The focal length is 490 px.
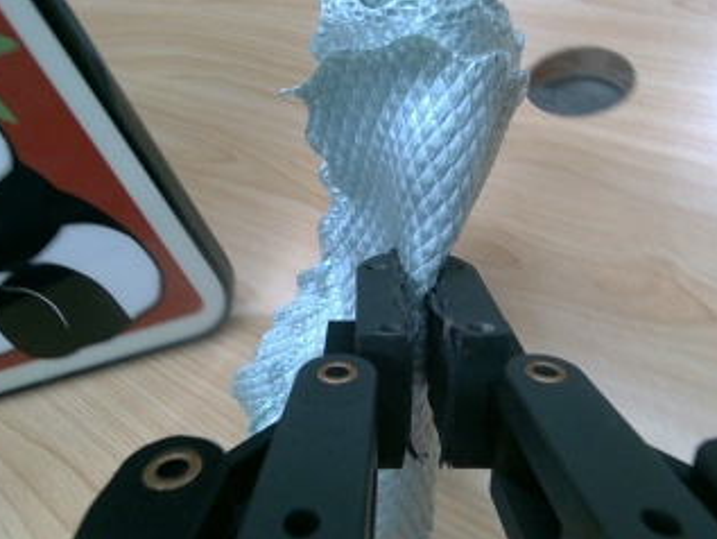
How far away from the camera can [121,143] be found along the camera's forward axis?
15.8 cm

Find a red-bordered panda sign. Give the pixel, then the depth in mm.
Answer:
[19,211], 169 mm

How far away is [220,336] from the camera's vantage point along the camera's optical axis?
0.212m

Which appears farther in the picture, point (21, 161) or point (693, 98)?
point (693, 98)

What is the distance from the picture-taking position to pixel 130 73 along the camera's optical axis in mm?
353

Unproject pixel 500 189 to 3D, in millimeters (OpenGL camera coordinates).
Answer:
(61, 34, -208)

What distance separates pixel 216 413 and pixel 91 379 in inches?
2.68

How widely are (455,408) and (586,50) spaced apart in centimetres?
22.7

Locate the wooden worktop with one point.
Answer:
(709, 225)

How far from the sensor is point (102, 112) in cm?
15.1

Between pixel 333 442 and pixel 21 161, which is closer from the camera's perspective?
pixel 333 442

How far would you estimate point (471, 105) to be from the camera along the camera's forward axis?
3.18 inches

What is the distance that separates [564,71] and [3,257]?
251mm

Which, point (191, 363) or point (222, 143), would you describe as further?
point (222, 143)

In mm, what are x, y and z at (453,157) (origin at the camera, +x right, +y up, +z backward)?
(16, 19, -84)

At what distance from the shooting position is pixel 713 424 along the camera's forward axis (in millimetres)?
144

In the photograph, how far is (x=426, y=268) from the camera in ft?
0.295

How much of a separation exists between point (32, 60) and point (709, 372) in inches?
8.77

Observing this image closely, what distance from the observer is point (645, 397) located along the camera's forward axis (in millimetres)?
153
